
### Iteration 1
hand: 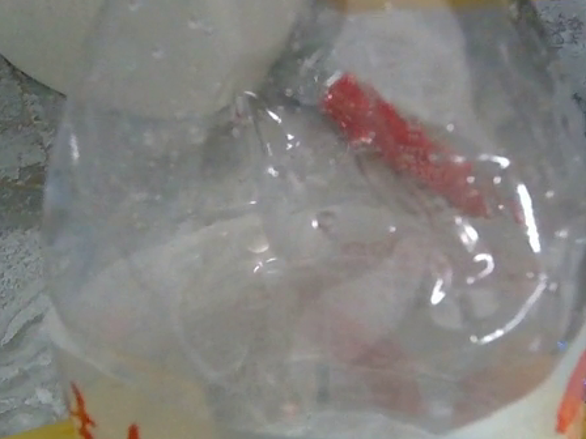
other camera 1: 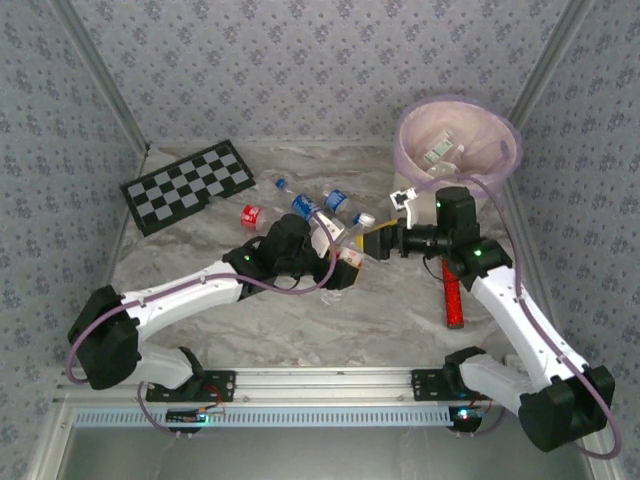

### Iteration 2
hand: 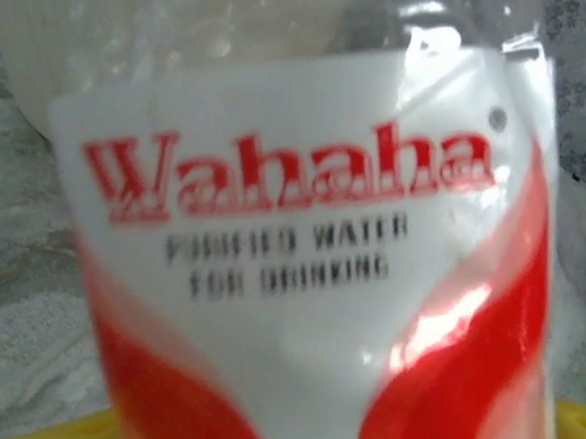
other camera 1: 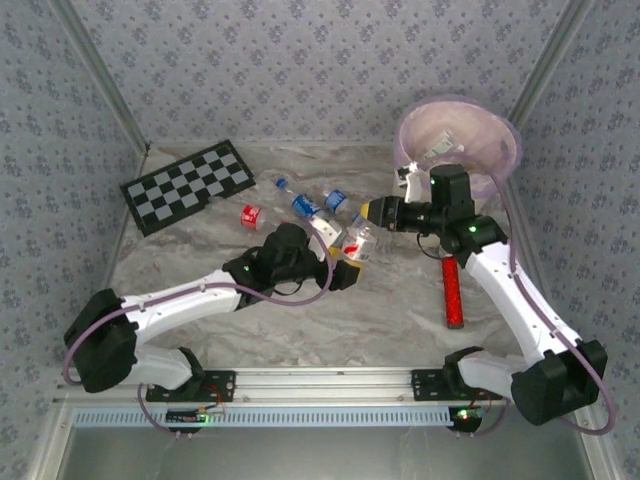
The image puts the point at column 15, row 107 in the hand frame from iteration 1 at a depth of 329 mm.
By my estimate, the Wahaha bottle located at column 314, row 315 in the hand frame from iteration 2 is 54 mm from the camera.
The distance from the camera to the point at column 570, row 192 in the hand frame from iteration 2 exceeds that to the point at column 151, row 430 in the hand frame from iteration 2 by 441 mm.
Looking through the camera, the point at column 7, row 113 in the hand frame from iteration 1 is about 325 mm away.
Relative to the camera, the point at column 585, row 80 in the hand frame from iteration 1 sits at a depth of 553 mm.
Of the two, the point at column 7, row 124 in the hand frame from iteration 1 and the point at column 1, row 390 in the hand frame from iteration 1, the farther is the point at column 7, row 124 in the hand frame from iteration 1.
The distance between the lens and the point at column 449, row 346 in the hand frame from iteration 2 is 55 mm.
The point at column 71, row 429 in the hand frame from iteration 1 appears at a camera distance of 81 mm.
